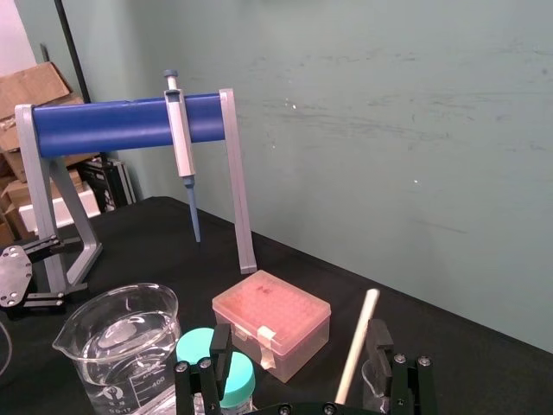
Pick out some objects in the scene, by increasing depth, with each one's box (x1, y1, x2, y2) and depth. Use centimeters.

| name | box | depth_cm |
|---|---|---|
| glass beaker | [53, 284, 181, 415] | 31.9 |
| small clear container | [213, 271, 331, 382] | 36.2 |
| white pipette | [164, 70, 200, 243] | 46.5 |
| blue pipette stand | [16, 84, 257, 292] | 46.9 |
| black pole | [54, 0, 91, 103] | 97.9 |
| cardboard box | [0, 93, 83, 152] | 146.4 |
| cardboard box | [3, 150, 98, 182] | 151.6 |
| cardboard box | [4, 170, 82, 208] | 152.8 |
| cardboard box | [0, 62, 71, 119] | 153.3 |
| cardboard box | [2, 204, 33, 240] | 153.8 |
| cardboard box | [0, 190, 11, 213] | 173.7 |
| cardboard box | [0, 153, 13, 177] | 179.7 |
| cardboard box | [0, 176, 17, 194] | 181.7 |
| cardboard box | [0, 222, 14, 248] | 186.4 |

